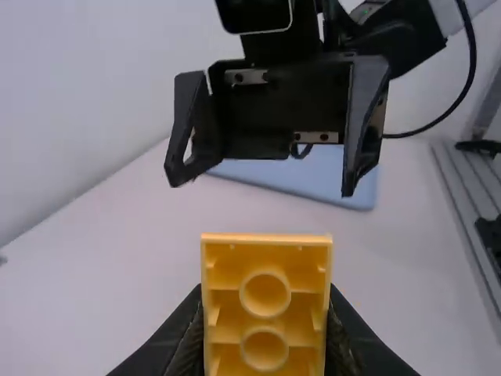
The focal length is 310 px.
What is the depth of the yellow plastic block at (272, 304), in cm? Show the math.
True size ≈ 3.2 cm
Endpoints: (203, 304), (328, 304)
Size in the image = 328 − 203 = 125 px
Depth = focal length × true size ÷ size in the image = 310 × 3.2 ÷ 125 = 7.9 cm
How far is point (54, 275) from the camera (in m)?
0.404
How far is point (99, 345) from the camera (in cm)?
32.9
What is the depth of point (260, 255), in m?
0.082
